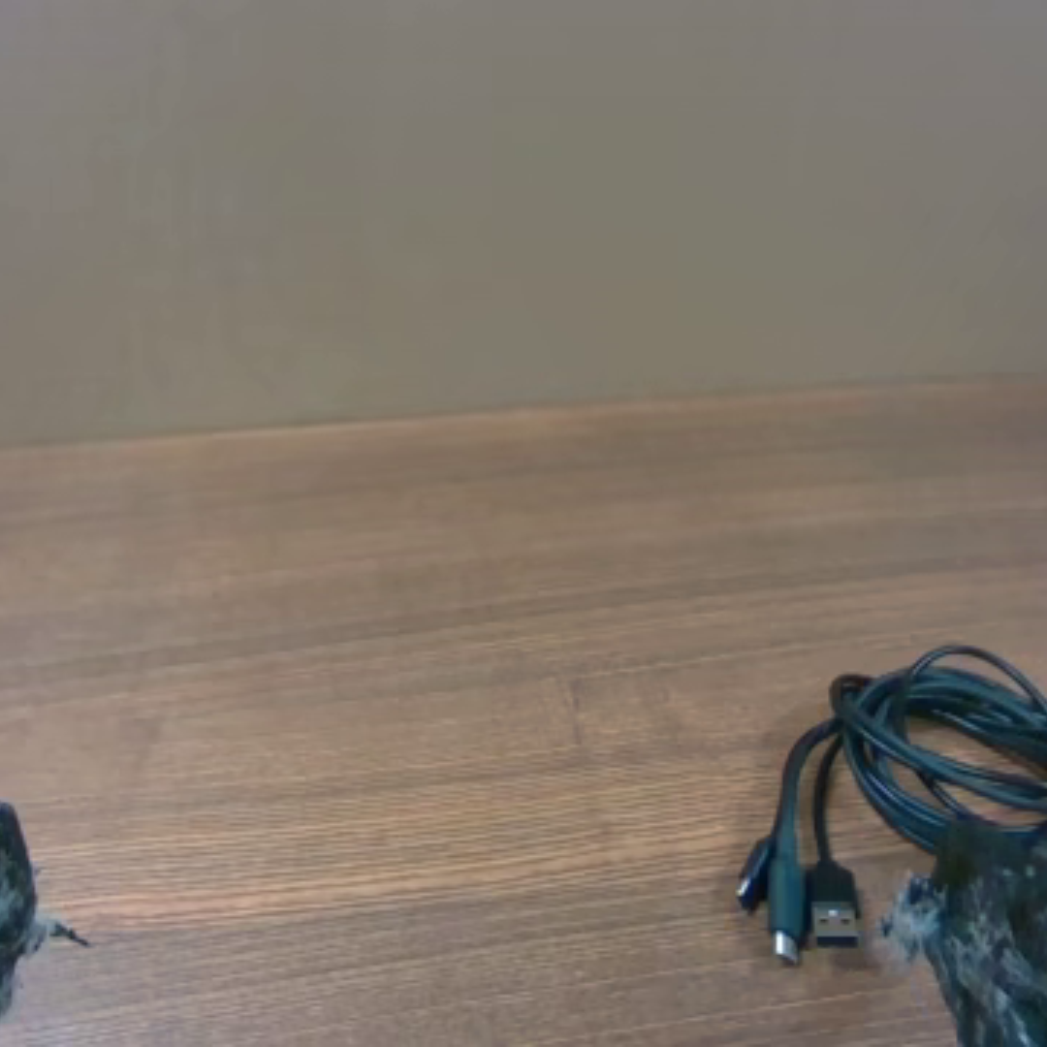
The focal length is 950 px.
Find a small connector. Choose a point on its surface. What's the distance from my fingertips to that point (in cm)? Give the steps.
Where the fingertips would meet: at (484, 860), depth ≈ 9.5 cm
Small connector: at (830, 882), depth ≈ 28.4 cm
Ahead = object depth - fingertip depth = 28.4 - 9.5 = 18.9 cm
Right of the fingertips ≈ 10.3 cm
Down from the fingertips ≈ 7.4 cm
Total distance = √(ahead² + right² + down²) = √(18.9² + 10.3² + 7.4²) = 22.8 cm
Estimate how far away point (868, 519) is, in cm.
49.1
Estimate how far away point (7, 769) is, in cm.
34.8
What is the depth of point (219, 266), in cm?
56.5
